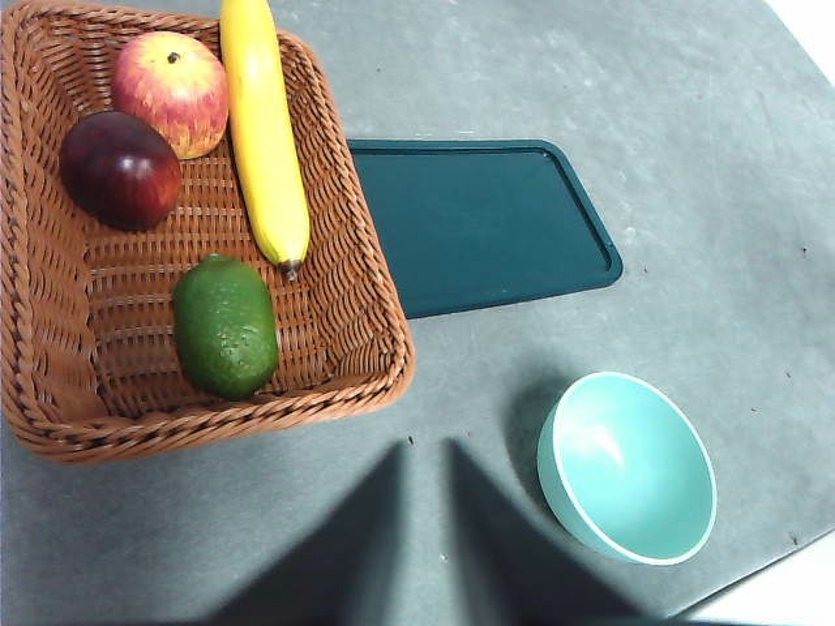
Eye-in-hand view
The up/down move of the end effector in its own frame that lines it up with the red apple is 3.2 in up.
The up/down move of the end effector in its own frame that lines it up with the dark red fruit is 1.2 in up.
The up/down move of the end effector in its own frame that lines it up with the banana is 1.9 in up.
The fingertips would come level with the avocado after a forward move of 7.2 in.
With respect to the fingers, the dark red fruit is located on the left.
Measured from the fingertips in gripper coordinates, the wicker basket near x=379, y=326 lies 1.2 in left, 2.3 in down and 8.7 in forward.
